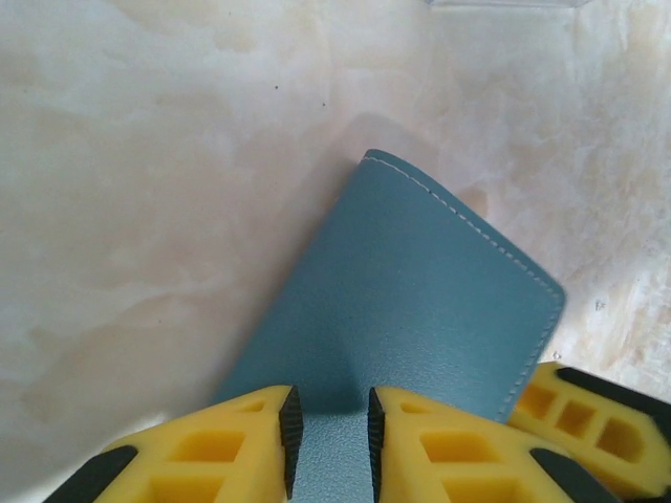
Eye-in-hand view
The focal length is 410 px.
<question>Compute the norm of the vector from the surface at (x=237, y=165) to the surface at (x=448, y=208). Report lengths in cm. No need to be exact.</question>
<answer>I'd say 5 centimetres.</answer>
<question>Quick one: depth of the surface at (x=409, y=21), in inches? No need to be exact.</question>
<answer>Depth: 5 inches.</answer>
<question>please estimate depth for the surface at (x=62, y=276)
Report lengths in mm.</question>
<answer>Looks like 79 millimetres.</answer>
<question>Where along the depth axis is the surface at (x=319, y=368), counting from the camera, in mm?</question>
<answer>The camera is 95 millimetres from the surface at (x=319, y=368).</answer>
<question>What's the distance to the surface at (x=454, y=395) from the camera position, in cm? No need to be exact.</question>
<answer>About 10 centimetres.</answer>
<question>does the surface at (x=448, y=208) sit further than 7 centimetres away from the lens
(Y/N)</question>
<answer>Y</answer>
